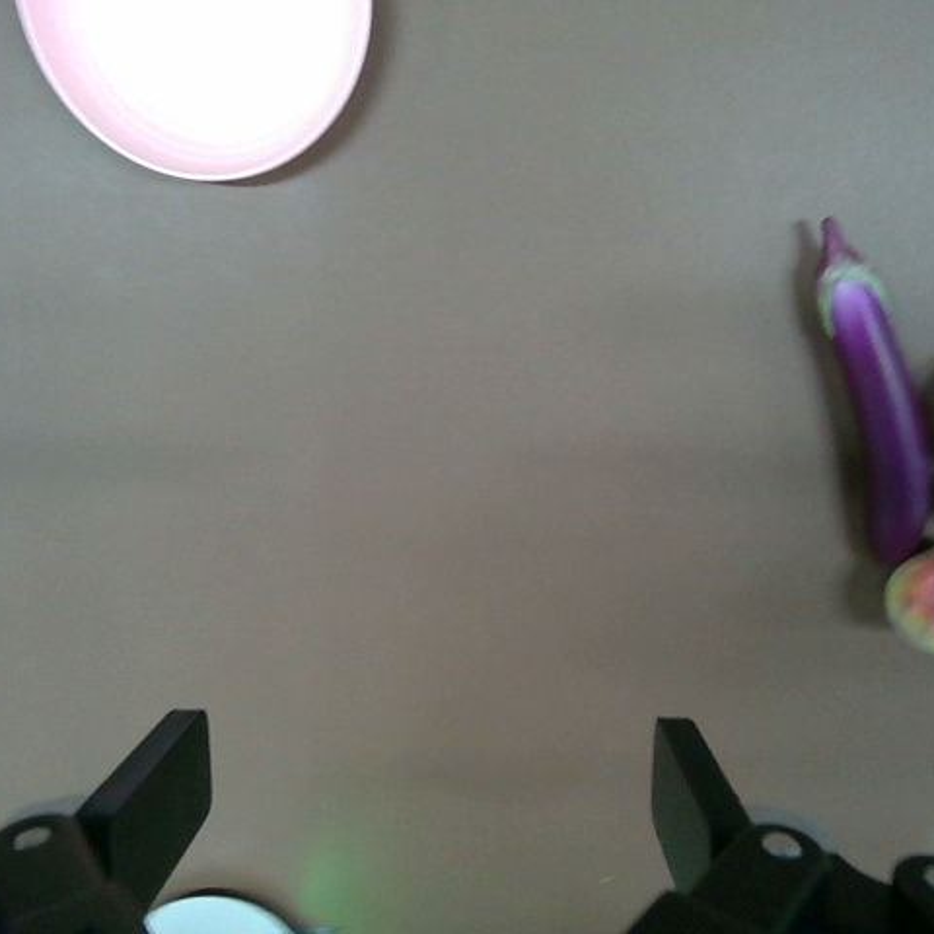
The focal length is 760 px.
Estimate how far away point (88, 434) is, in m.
0.523
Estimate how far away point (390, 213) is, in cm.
47.9
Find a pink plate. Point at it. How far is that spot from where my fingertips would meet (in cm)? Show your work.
Where the fingertips would meet: at (433, 760), depth ~ 16.4 cm
Pink plate: at (201, 80), depth ~ 44.7 cm
Forward = object depth - fingertip depth = 44.7 - 16.4 = 28.3 cm
Right of the fingertips ~ -15.7 cm
Down from the fingertips ~ -29.8 cm
Distance = sqrt(forward**2 + right**2 + down**2) = sqrt(28.3**2 + (-15.7)**2 + (-29.8)**2) = 44.0 cm
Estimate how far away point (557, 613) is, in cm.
57.0
